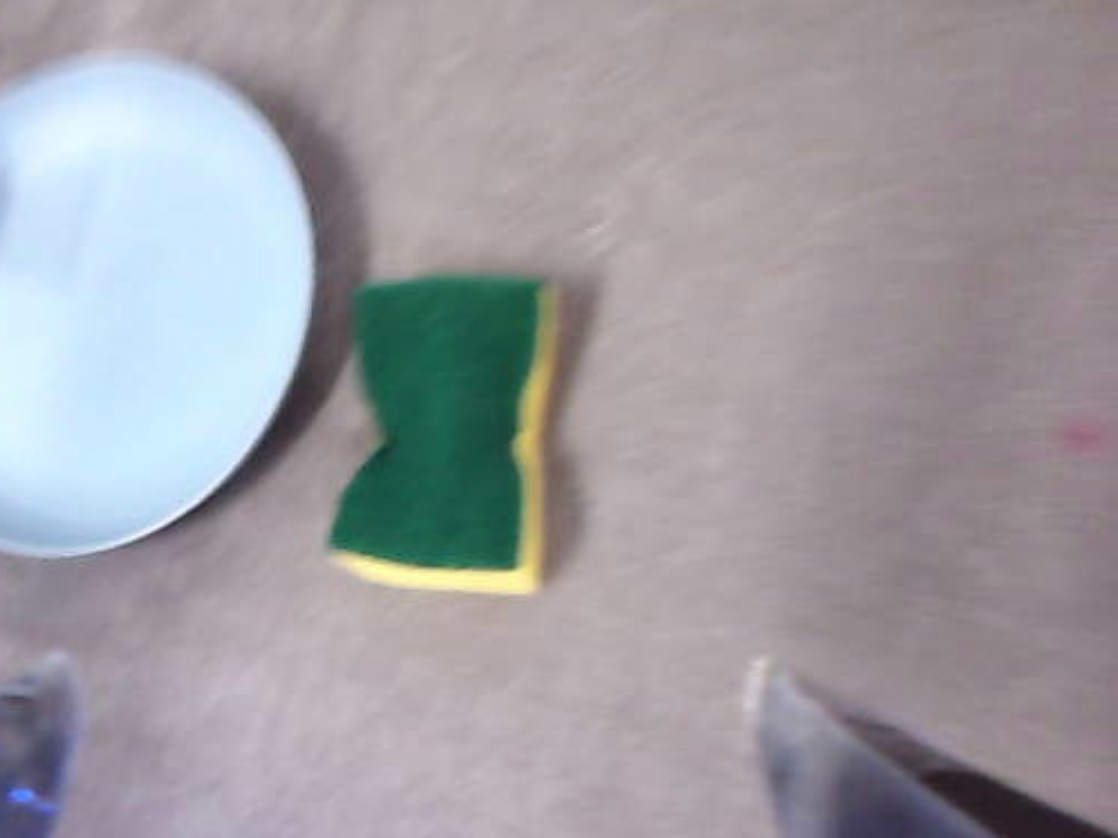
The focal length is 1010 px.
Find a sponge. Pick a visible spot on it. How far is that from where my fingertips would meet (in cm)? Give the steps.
Where the fingertips would meet: pixel (417, 689), depth ≈ 13.4 cm
Sponge: pixel (442, 509), depth ≈ 32.0 cm
Forward = object depth − fingertip depth = 32.0 − 13.4 = 18.6 cm
Right of the fingertips ≈ 0.8 cm
Down from the fingertips ≈ -2.1 cm
Distance = √(forward² + right² + down²) = √(18.6² + 0.8² + (-2.1)²) = 18.7 cm
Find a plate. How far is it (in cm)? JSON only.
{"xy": [79, 368], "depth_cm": 42.0}
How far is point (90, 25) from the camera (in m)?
0.478
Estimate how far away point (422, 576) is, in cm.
32.3
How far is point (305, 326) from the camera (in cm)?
36.7
